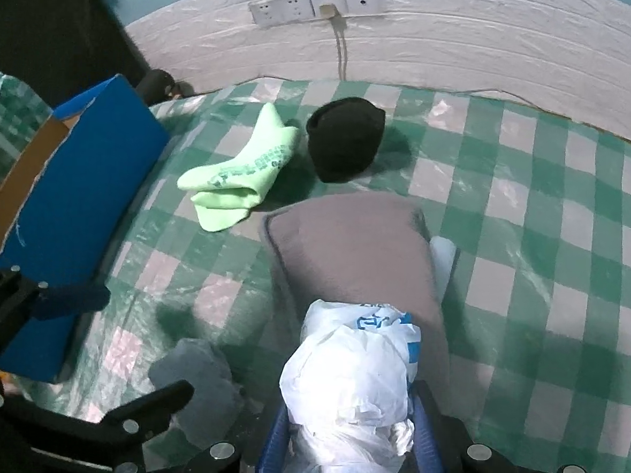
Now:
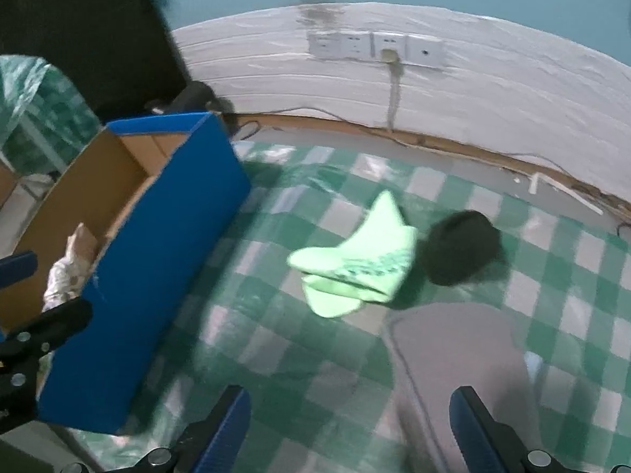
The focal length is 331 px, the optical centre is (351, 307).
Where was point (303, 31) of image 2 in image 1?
[244, 3]
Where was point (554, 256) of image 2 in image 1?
[471, 138]
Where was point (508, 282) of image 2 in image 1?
[414, 170]
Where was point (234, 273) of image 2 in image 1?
[142, 211]
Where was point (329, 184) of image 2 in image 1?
[229, 115]
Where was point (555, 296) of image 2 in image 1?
[476, 180]
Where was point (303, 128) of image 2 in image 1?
hidden
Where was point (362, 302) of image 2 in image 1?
[248, 210]
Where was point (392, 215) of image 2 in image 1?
[270, 119]
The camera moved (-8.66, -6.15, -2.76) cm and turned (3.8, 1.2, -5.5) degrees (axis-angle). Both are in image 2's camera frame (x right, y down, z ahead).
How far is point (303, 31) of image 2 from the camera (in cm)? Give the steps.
Match in image 1: (244, 3)
Lens distortion: too large to triangulate
Depth ~ 60.4 cm
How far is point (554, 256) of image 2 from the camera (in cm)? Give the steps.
Match in image 1: (471, 138)
Lens distortion: too large to triangulate
Depth ~ 26.5 cm
